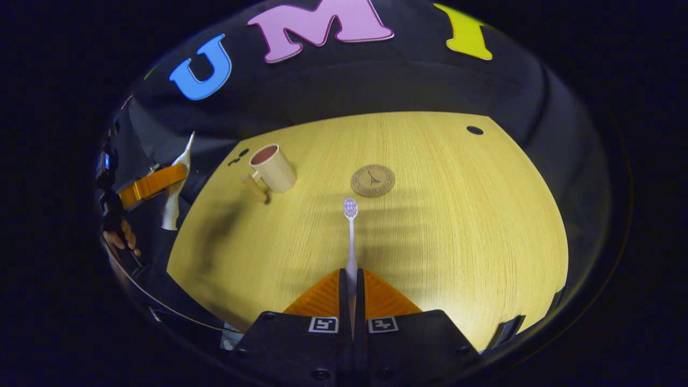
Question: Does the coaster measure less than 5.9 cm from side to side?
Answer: no

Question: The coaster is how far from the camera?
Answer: approx. 34.5 cm

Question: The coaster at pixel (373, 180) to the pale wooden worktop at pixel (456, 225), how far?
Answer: approx. 18.9 cm

